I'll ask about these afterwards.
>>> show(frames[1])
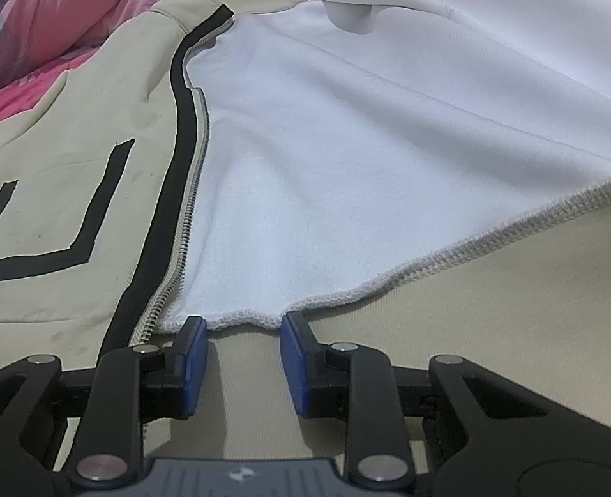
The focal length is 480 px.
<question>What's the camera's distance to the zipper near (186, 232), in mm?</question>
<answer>roughly 210 mm</answer>
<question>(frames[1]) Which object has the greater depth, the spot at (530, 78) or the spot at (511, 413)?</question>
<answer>the spot at (530, 78)</answer>
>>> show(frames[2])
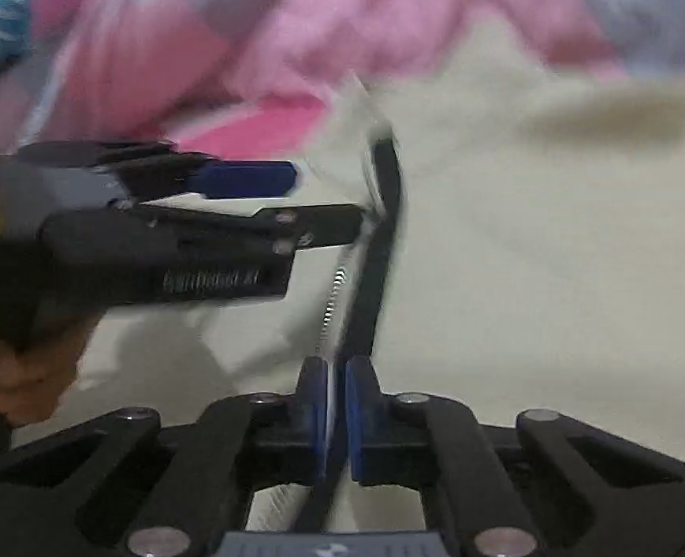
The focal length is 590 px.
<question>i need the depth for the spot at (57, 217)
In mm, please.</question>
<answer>roughly 195 mm</answer>
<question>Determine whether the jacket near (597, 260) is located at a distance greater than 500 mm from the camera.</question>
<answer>no</answer>
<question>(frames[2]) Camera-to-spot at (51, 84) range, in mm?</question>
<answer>roughly 515 mm</answer>
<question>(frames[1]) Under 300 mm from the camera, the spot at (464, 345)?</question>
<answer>yes</answer>
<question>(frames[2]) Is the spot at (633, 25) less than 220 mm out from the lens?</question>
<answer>no</answer>
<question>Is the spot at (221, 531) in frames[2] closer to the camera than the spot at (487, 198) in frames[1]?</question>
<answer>yes</answer>
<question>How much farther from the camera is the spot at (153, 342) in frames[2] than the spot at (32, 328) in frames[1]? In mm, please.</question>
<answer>121 mm</answer>
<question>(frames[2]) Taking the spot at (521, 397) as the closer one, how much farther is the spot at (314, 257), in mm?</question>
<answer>roughly 110 mm</answer>
